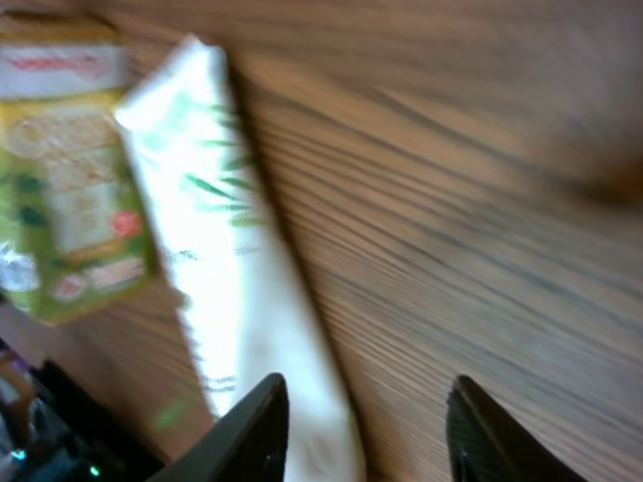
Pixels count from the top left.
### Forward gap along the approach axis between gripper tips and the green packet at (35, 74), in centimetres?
9.8 centimetres.

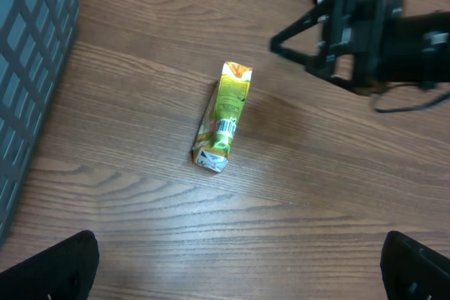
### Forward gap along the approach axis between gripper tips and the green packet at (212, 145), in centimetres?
20.8 centimetres.

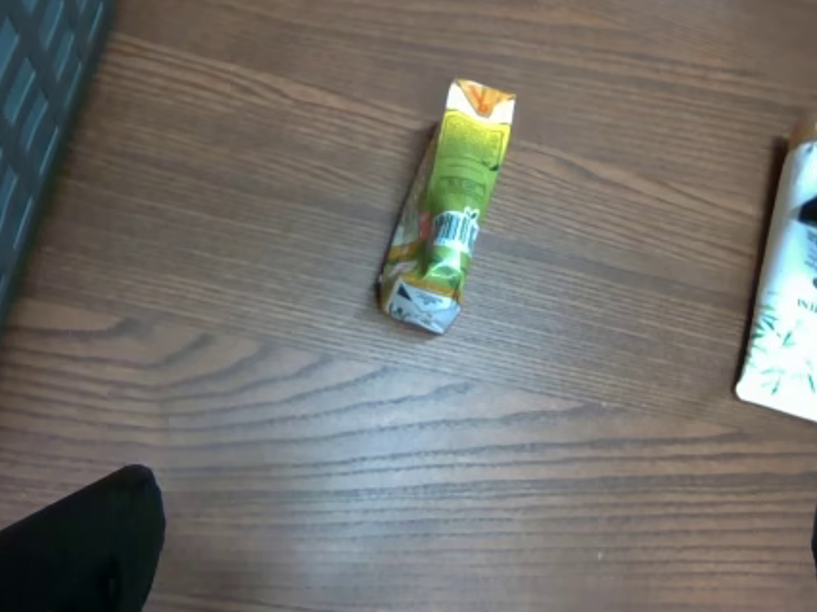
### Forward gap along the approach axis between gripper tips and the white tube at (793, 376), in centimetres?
25.3 centimetres.

